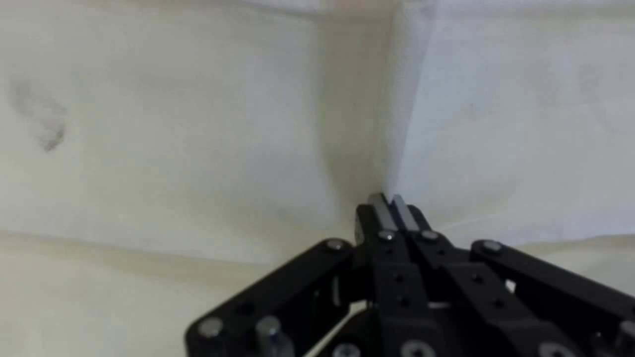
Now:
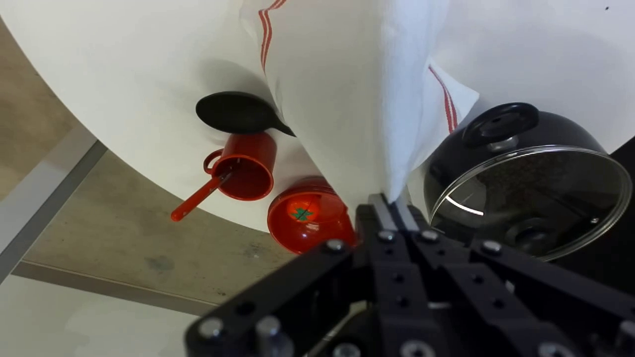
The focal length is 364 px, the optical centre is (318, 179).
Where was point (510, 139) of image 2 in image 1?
out of view
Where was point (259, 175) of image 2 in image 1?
out of view
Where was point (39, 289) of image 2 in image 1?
out of view
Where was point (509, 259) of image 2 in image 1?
on the gripper
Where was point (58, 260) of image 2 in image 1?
out of view
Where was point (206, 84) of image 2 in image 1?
out of view
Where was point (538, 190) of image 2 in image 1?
out of view
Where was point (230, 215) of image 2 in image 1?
out of view
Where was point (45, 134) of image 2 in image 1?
out of view
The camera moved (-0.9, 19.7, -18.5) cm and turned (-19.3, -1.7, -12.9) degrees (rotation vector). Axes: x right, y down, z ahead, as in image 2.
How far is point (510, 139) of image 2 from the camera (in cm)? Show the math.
Same point in image 1: out of view, so can't triangulate
Depth by eye ≈ 41.9 cm
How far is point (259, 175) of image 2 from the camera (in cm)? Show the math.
Same point in image 1: out of view, so can't triangulate
Depth by eye ≈ 57.1 cm
